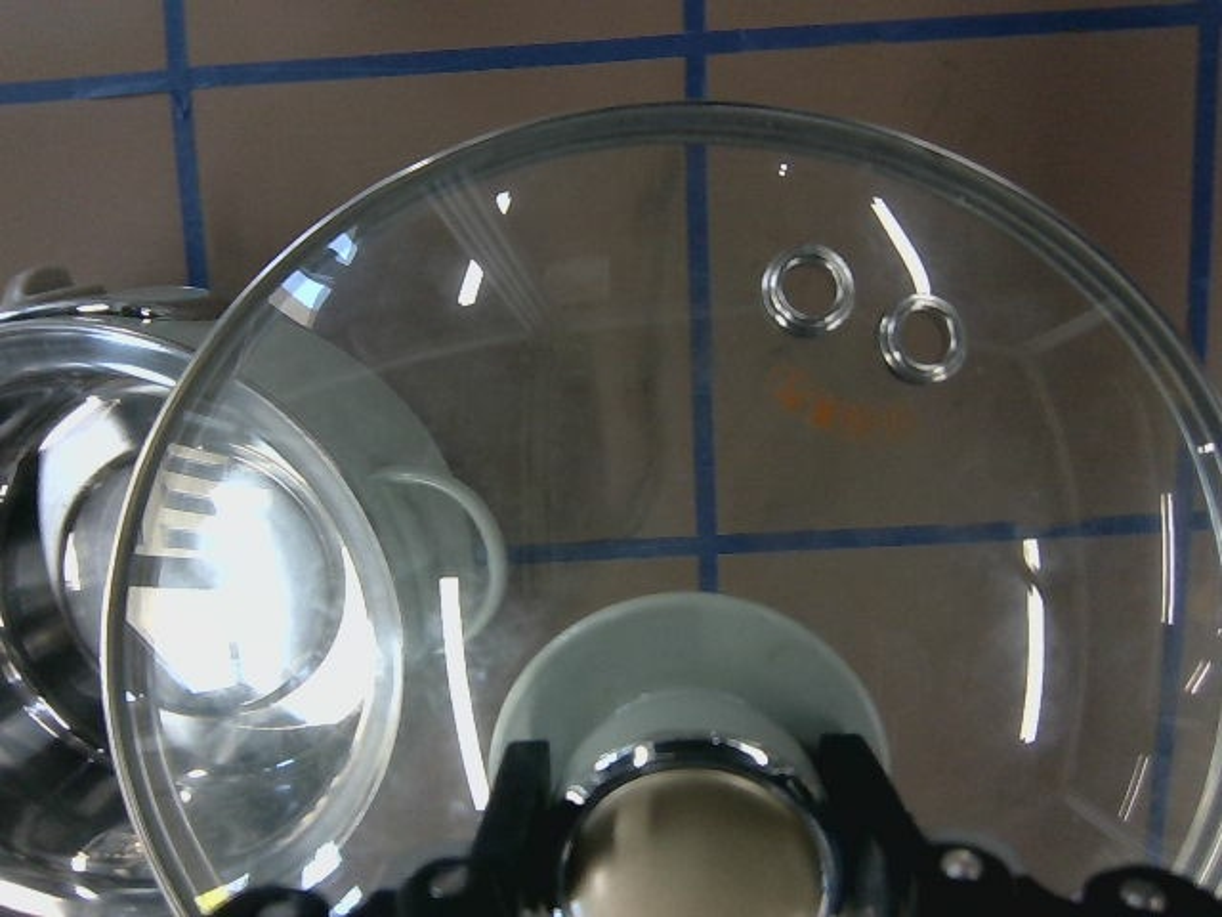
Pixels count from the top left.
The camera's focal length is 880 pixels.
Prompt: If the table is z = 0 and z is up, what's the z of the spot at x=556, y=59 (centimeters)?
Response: 0.0

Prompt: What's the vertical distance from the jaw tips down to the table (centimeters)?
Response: 28.0

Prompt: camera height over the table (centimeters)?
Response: 42.9

